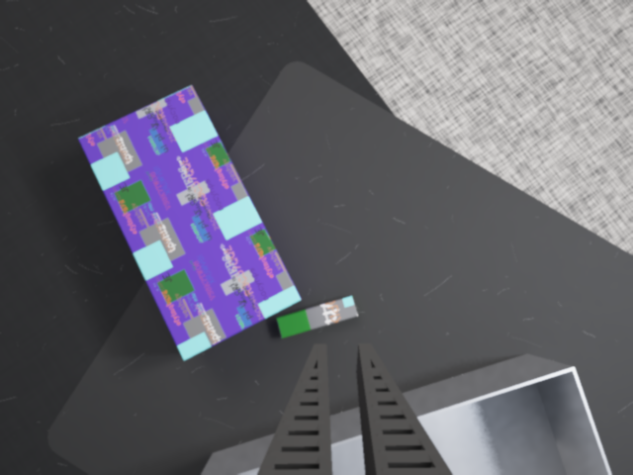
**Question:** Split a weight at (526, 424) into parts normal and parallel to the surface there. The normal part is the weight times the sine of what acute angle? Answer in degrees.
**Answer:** Approximately 90°.

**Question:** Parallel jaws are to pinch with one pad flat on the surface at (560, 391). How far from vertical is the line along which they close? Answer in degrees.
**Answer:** Approximately 90°.

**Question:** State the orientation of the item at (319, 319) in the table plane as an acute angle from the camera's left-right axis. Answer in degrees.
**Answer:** Approximately 16°.

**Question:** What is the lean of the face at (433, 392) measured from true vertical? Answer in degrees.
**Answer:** Approximately 0°.

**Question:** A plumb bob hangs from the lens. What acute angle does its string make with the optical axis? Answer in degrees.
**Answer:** Approximately 7°.

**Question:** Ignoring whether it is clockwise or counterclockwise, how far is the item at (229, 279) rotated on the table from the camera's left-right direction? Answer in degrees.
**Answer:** Approximately 63°.

